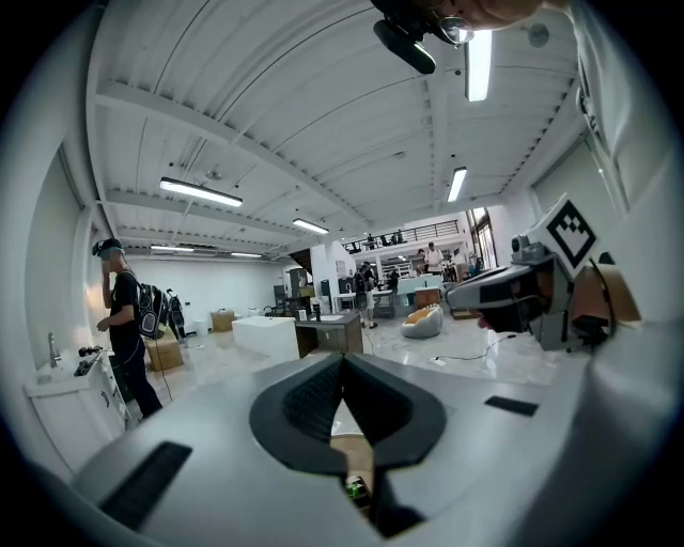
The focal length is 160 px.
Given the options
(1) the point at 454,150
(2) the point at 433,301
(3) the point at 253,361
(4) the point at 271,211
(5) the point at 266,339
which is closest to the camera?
(1) the point at 454,150

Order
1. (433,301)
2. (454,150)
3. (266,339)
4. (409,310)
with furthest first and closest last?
(409,310), (433,301), (266,339), (454,150)

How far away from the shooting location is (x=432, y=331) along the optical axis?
8.759 feet

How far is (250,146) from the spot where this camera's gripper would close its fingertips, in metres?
2.210

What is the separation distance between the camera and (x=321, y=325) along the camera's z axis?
6.465 ft

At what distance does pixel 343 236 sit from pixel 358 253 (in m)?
2.275

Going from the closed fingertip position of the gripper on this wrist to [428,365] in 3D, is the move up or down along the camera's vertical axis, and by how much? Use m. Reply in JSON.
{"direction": "down", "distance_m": 1.164}

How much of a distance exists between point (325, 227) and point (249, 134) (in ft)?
11.400

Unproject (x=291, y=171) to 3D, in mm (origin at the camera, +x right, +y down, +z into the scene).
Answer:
(-696, -1422, 1977)

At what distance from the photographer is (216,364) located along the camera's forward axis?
2279mm

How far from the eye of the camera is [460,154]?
1.896 metres

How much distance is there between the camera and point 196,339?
3.774 meters

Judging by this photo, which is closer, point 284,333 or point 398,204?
point 284,333

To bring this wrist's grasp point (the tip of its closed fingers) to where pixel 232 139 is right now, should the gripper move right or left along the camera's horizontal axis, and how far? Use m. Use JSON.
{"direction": "left", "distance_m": 1.117}

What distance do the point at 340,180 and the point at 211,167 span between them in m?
2.019

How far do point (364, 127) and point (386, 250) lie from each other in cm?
583.2

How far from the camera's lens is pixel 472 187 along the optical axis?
114.06 inches

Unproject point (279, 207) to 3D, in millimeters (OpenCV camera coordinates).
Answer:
(-1341, -1427, 3239)

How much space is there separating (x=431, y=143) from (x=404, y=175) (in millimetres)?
830

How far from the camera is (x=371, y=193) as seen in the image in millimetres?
3173

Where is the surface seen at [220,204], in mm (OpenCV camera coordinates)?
(-2356, -1348, 2586)

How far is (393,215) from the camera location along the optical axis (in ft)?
14.695

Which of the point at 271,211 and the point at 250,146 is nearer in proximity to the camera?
the point at 250,146

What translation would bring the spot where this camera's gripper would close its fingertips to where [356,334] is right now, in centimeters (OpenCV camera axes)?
(19.3, 76.6, 194.2)

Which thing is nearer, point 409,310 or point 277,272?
point 409,310

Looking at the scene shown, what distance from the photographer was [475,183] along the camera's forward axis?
8.931 feet

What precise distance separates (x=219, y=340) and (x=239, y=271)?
2.589m
